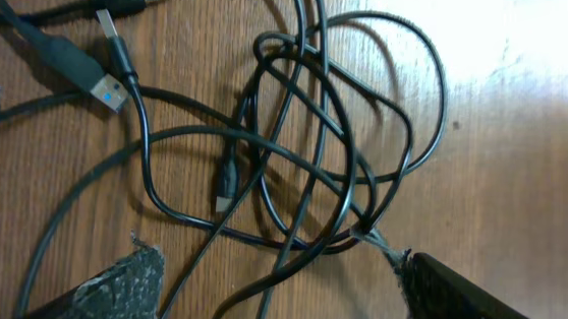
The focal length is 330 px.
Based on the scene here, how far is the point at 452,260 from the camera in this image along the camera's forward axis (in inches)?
7.22

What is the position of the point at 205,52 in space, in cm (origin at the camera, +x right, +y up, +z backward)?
(-3.9, 5.3, -16.3)

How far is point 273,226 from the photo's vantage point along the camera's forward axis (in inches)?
6.63

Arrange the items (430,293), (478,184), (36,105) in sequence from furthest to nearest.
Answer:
(478,184) > (36,105) > (430,293)

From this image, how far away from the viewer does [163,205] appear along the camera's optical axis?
156 mm

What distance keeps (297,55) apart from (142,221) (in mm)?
111

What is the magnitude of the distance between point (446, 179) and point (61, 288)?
20.1cm

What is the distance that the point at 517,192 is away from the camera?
7.46 inches

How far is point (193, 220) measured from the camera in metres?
0.160

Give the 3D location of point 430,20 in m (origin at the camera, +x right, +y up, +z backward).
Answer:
(0.082, 0.078, -0.181)

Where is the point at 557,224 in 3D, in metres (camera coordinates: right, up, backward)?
(0.164, -0.039, -0.194)

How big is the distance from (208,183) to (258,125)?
0.038 meters

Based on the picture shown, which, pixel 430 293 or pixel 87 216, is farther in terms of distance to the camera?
pixel 87 216

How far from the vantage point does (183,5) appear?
0.161 meters

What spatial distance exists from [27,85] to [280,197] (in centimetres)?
12.8

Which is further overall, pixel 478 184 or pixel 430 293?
pixel 478 184

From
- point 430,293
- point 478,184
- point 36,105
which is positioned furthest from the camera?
point 478,184

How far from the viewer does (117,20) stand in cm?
15.7

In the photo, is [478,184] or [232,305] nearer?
[232,305]

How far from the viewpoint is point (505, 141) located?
0.618ft

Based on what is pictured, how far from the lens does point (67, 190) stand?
0.154 meters

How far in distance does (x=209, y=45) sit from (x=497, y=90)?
164 millimetres

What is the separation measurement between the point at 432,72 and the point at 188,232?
155mm
